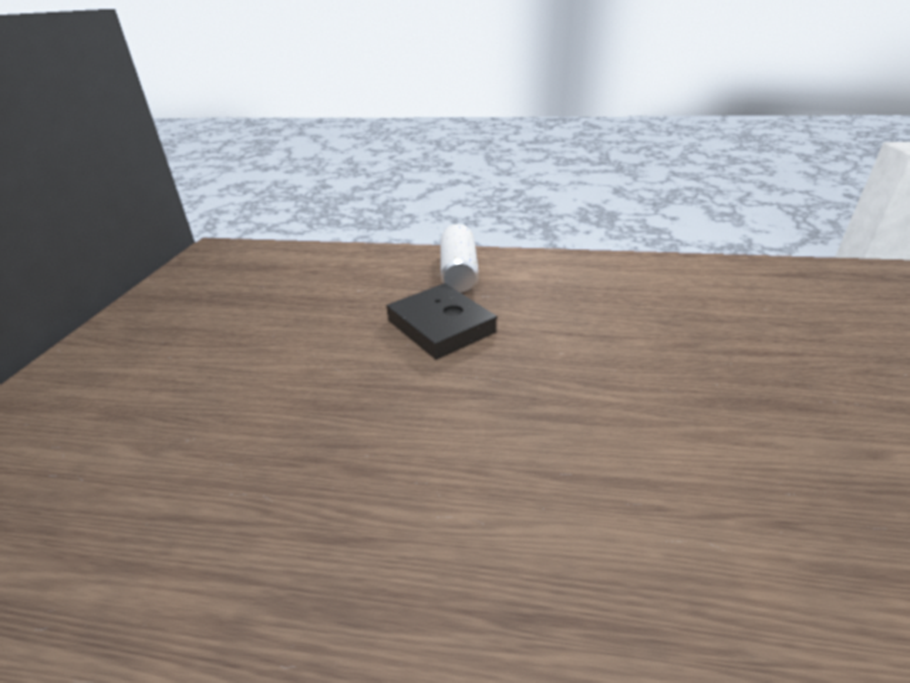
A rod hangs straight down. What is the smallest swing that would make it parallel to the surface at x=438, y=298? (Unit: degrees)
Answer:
Roughly 90°.
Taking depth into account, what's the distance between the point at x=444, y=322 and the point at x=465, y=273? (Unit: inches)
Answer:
Roughly 5 inches.
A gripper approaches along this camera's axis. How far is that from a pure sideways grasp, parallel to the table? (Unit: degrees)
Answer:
Roughly 35°.
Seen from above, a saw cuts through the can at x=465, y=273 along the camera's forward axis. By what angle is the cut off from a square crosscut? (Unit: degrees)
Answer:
Roughly 89°.
